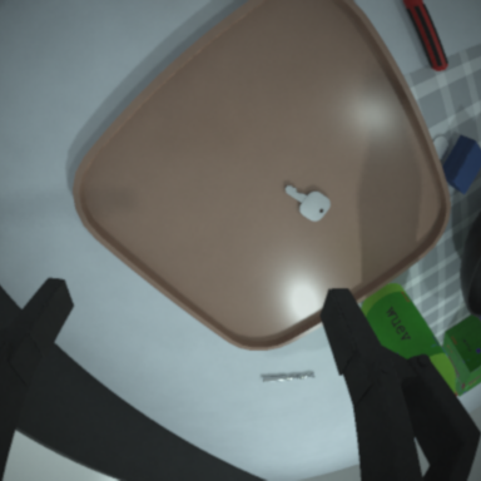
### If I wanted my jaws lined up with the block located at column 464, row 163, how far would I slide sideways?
Right by 8.9 inches

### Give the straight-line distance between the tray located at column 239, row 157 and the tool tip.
5.2 inches

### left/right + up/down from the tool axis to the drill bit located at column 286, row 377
Right by 4.1 inches, down by 10.4 inches

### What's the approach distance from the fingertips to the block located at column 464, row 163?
4.4 inches

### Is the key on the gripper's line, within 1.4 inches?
No

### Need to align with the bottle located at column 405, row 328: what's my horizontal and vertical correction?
Right by 7.4 inches, down by 4.3 inches

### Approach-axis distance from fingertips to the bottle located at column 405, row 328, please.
2.9 inches

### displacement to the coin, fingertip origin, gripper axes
Right by 8.3 inches, up by 2.1 inches, forward by 5.2 inches

